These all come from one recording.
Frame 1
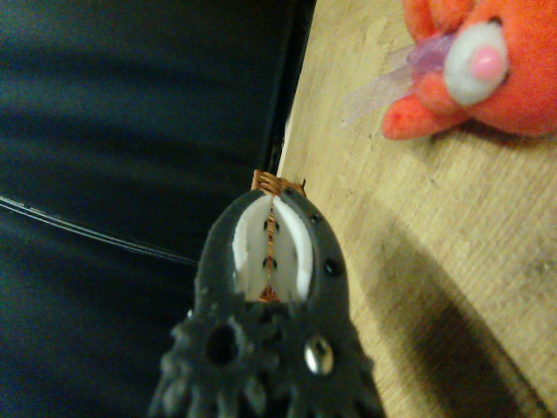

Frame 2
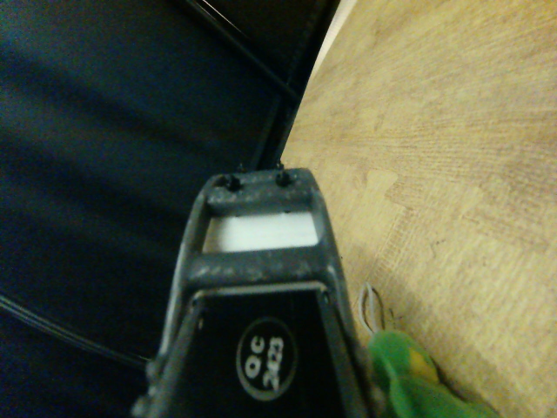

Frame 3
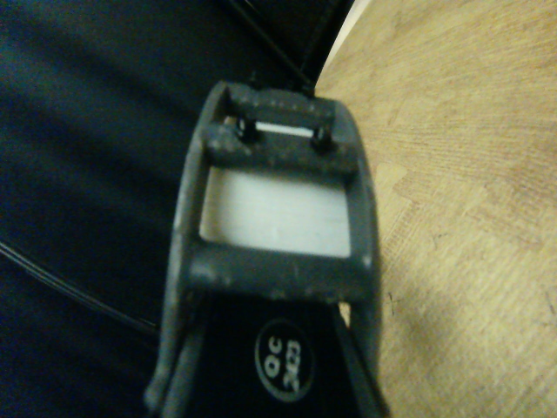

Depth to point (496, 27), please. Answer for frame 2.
157 millimeters
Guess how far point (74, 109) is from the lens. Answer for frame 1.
742 millimeters
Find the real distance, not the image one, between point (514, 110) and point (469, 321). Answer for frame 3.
119 millimeters
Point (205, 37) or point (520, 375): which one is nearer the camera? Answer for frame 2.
point (520, 375)
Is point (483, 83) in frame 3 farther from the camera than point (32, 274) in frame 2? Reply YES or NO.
NO
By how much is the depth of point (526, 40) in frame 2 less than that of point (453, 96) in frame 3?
60 millimeters
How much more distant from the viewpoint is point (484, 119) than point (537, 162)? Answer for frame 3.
40 millimeters
